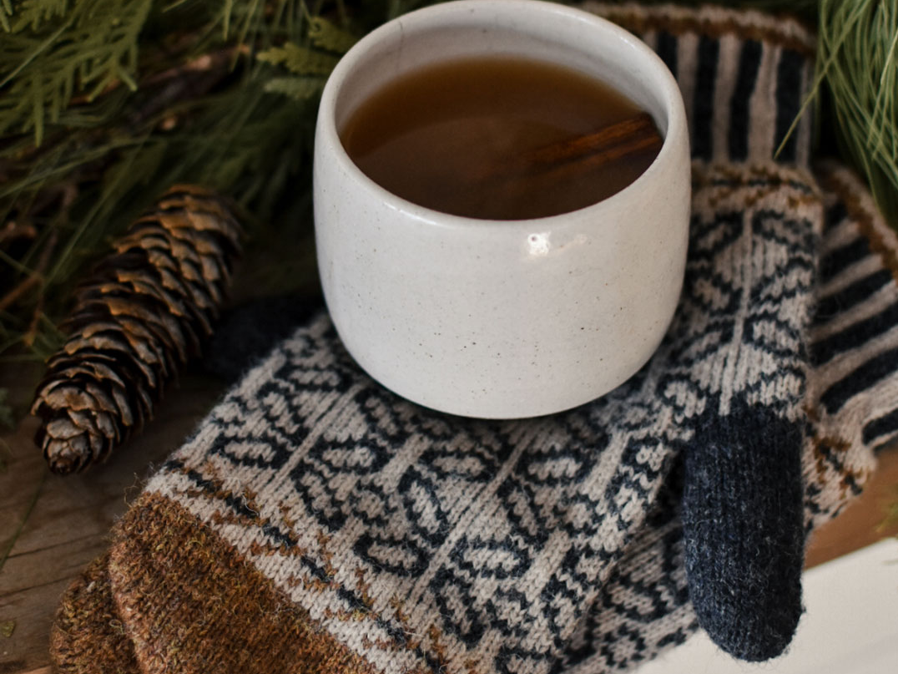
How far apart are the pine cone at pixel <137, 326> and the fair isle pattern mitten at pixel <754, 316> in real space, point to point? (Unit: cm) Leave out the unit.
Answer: 15.6
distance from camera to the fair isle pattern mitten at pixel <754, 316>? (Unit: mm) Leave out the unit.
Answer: 414
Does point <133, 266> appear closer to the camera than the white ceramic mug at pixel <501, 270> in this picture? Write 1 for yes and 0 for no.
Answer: 0
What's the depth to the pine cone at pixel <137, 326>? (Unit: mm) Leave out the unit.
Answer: 397
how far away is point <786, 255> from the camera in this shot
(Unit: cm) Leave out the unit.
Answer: 42.7
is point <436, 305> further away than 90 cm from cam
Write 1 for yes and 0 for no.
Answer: 0
